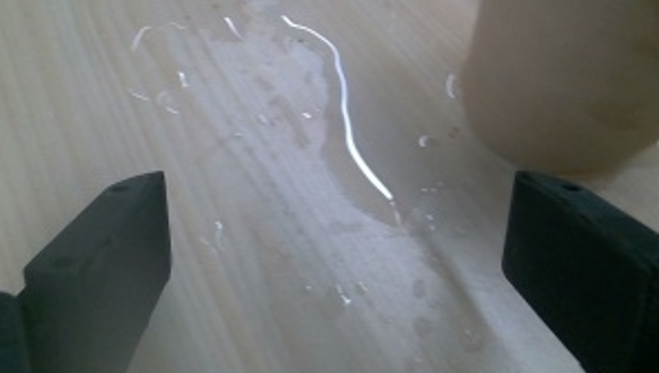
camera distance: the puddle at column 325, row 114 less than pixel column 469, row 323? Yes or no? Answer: no
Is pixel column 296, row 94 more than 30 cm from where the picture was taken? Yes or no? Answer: no
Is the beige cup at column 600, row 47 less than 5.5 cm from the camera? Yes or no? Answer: no
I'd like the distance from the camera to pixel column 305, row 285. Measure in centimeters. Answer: about 12.9 cm
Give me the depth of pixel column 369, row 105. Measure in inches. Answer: about 6.0 in
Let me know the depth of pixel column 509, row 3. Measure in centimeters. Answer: about 11.0 cm
